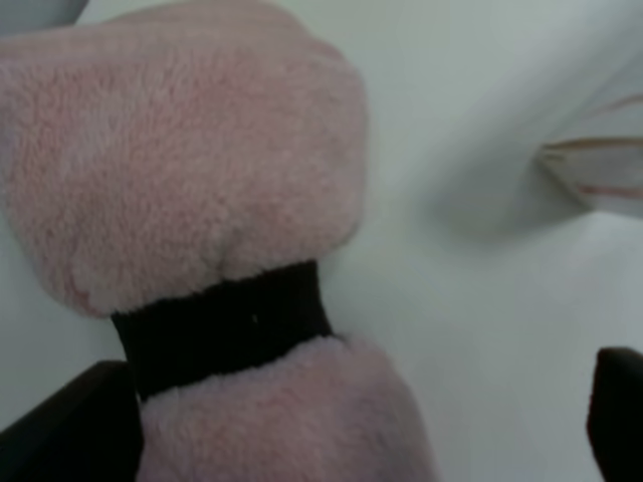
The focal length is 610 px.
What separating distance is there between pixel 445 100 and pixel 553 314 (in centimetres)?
7.2

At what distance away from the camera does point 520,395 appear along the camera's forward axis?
0.606 ft

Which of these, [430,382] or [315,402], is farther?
[430,382]

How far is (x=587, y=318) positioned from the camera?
0.600 ft

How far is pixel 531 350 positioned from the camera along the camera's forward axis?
7.27 inches

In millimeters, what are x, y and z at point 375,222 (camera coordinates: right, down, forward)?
(17, -5, 191)

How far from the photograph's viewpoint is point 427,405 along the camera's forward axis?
189 mm

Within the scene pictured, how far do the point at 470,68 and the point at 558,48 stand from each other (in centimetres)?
2.6

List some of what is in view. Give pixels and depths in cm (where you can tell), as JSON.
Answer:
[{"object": "black band", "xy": [222, 326]}, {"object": "towel", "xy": [191, 172], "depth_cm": 13.1}]

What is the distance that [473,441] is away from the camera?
0.612 ft

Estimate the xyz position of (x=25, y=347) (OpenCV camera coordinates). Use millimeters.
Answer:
(-97, 37, 204)

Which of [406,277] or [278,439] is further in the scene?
[406,277]

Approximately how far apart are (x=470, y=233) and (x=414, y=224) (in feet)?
0.056

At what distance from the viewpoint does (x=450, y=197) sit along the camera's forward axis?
0.188 meters

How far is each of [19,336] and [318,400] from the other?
4.76 inches

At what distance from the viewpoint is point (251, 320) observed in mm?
149

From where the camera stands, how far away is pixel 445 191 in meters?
0.188
